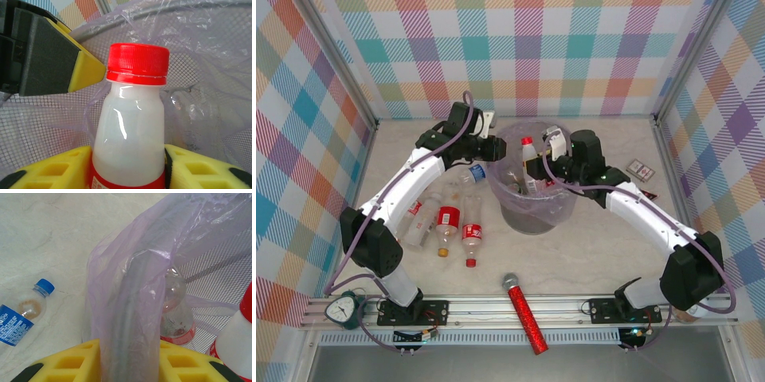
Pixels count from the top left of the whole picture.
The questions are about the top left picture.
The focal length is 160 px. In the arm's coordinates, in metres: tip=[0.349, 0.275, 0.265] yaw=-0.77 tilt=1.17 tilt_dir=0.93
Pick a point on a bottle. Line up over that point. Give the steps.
Bottle: at (130, 118)
Spot straight below the gripper: (126, 153)
Error right in the picture ≈ 0.012 m
Error up in the picture ≈ 0.003 m
Picture right, in the arm's axes = (cos(yaw), sin(yaw)) = (cos(-0.77), sin(-0.77)) = (0.718, -0.696)
Picture up, in the arm's axes = (-sin(yaw), cos(yaw)) = (0.696, 0.718)
Move = error right · picture right + error up · picture up = 0.012 · (0.718, -0.696) + 0.003 · (0.696, 0.718) = (0.011, -0.006) m
Goal = tip + move = (0.349, 0.275) + (0.011, -0.006) = (0.360, 0.269) m
Length of the move = √(0.011² + (-0.006)²) = 0.013 m
Lined up to begin with (within 0.02 m)? 0.013 < 0.02, so yes
